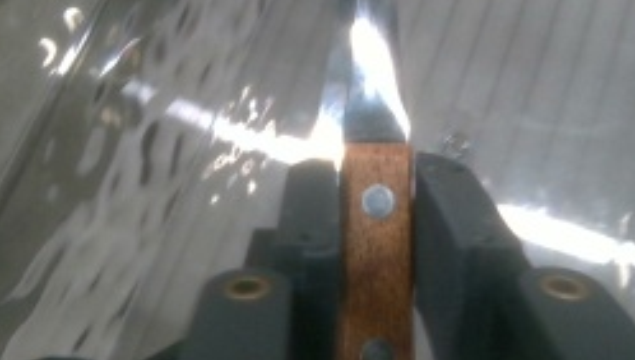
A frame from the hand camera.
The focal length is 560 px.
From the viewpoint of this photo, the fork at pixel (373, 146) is 9cm away.
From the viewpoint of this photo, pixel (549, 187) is 16cm away.
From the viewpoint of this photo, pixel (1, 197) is 15cm away.
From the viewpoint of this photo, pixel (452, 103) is 17cm away.
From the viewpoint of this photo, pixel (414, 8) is 18cm away.
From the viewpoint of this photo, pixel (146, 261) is 17cm away.
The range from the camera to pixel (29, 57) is 14cm.
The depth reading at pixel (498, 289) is 7cm.
